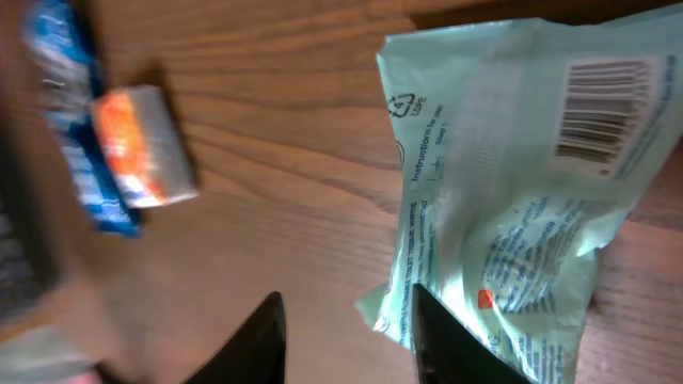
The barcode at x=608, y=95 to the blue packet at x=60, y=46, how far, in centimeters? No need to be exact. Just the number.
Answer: 30
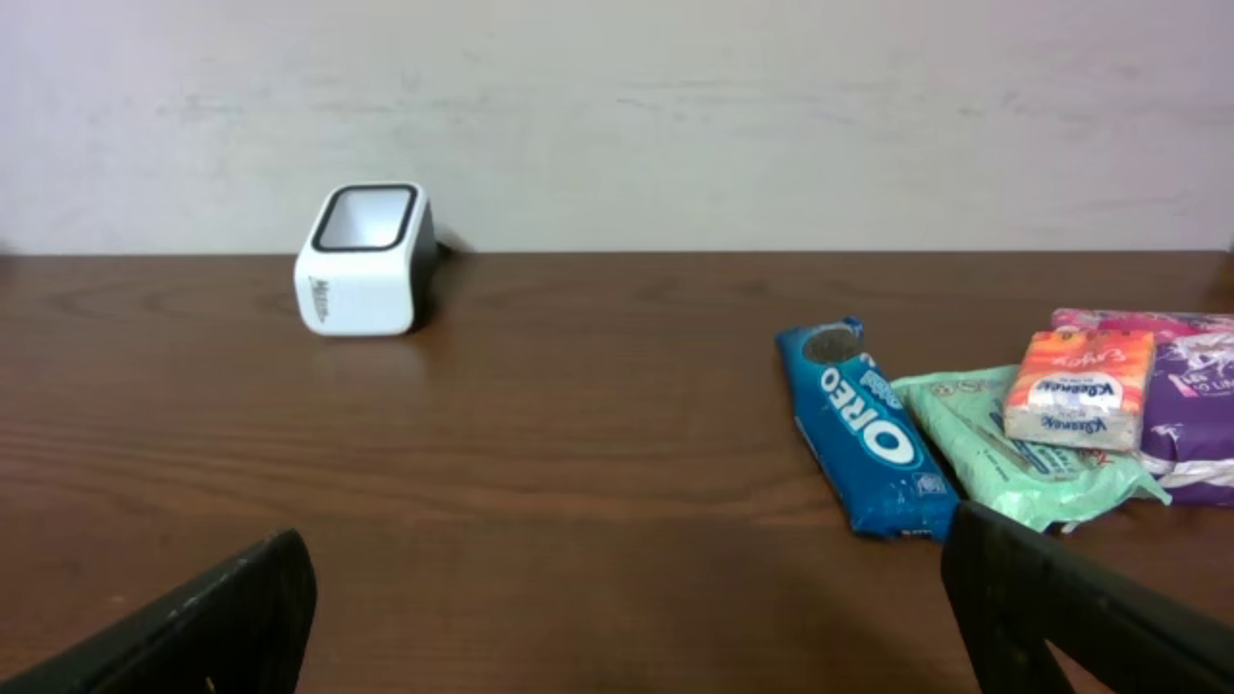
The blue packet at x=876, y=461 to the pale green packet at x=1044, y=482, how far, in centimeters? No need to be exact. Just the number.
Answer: 7
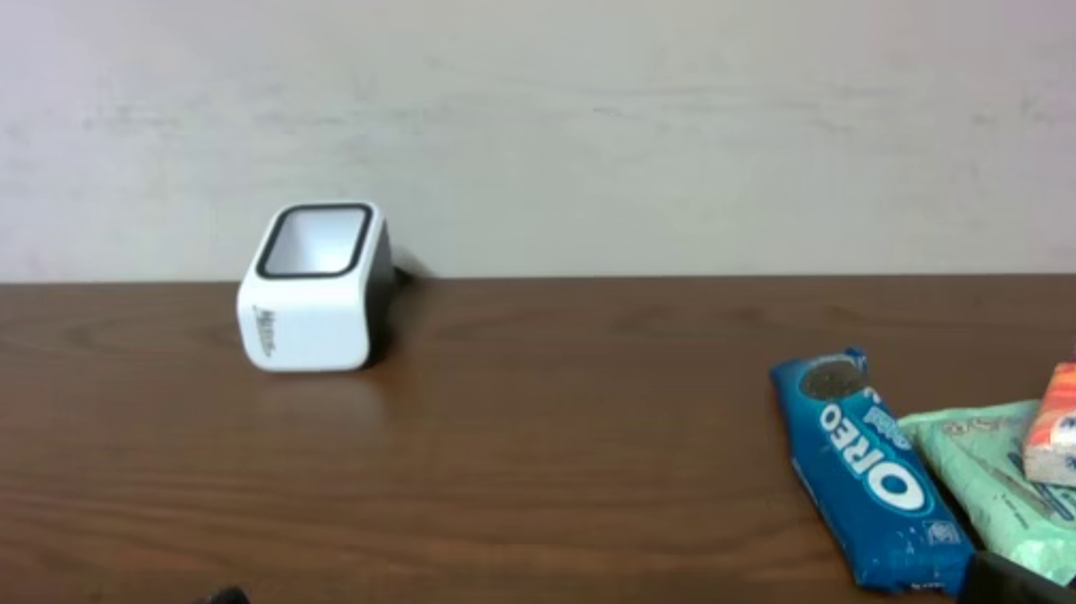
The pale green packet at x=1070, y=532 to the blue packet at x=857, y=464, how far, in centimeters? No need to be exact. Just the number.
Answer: 9
